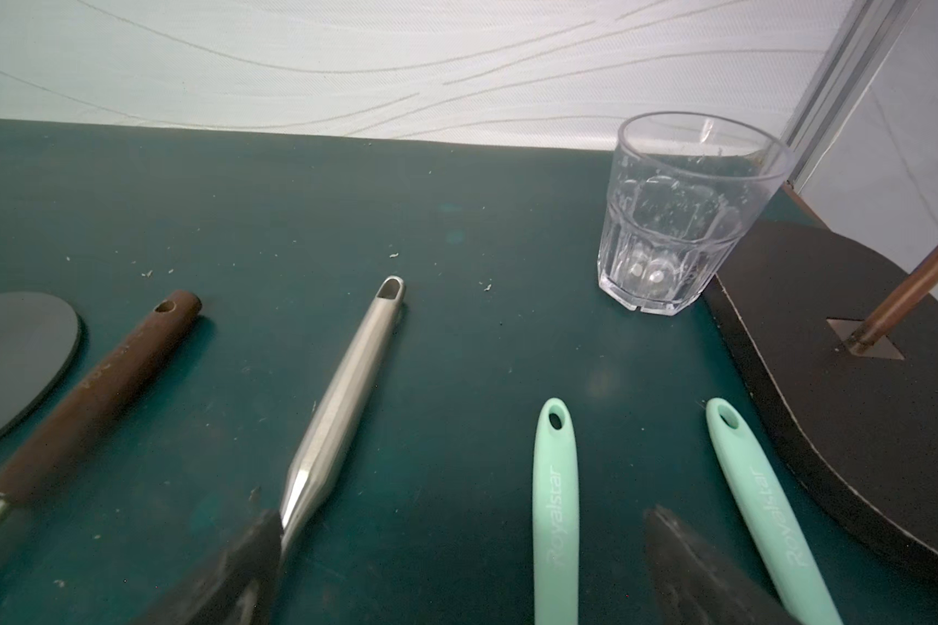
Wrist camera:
Query: In the photo, does the brown-handled steel spatula at (67, 434) appear to the left of the hand?
Result: yes
Query: How far ahead along the tool axis is the brown-handled steel spatula at (67, 434) from the TCP?
Result: Along the gripper's pointing direction, the brown-handled steel spatula at (67, 434) lies ahead of the fingertips by 6.7 cm.
